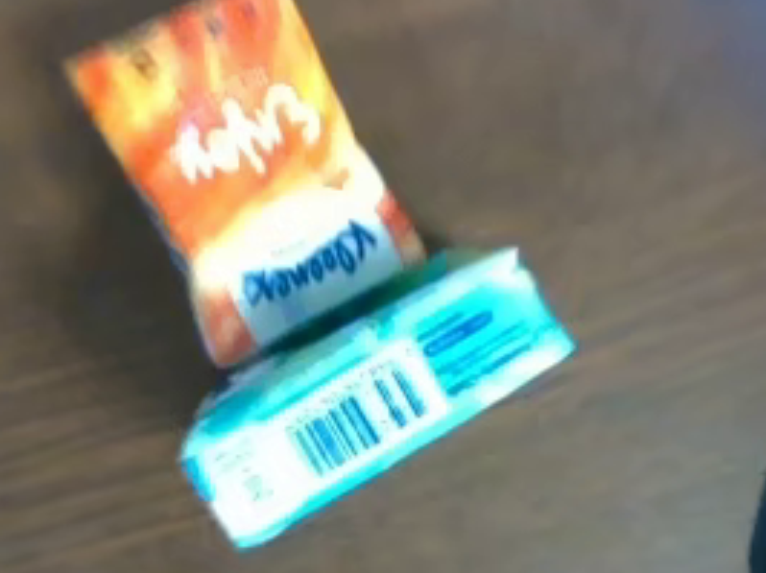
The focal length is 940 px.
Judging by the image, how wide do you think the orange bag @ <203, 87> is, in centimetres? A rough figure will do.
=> Approx. 5 centimetres
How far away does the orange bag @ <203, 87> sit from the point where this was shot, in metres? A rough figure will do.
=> Approx. 0.20 metres
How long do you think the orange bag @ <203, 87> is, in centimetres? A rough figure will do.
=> Approx. 7 centimetres
